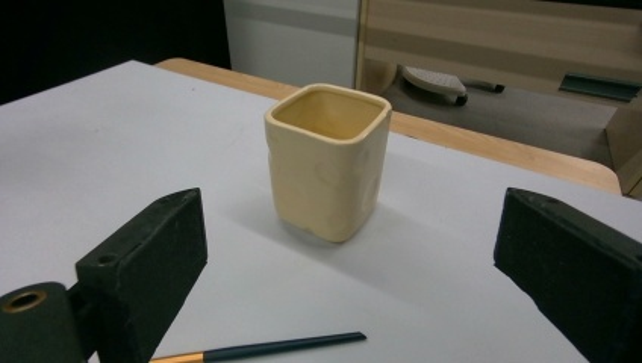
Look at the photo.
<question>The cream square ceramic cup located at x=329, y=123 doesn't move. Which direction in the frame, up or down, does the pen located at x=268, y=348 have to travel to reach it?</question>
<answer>Up.</answer>
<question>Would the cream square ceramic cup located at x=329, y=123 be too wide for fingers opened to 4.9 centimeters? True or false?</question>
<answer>True.</answer>
